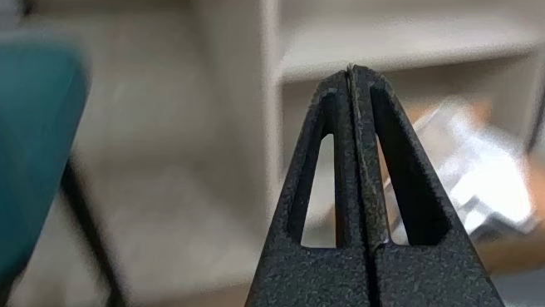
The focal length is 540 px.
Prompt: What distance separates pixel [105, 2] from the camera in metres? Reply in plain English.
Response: Looking through the camera, pixel [105, 2] is about 2.58 m away.

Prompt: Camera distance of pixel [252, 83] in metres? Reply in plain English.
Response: From the viewpoint of this photo, pixel [252, 83] is 1.11 m away.

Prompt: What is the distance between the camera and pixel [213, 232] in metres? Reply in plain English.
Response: From the lens, pixel [213, 232] is about 1.28 m away.

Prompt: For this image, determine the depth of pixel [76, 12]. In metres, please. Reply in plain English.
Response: Pixel [76, 12] is at a depth of 2.51 m.

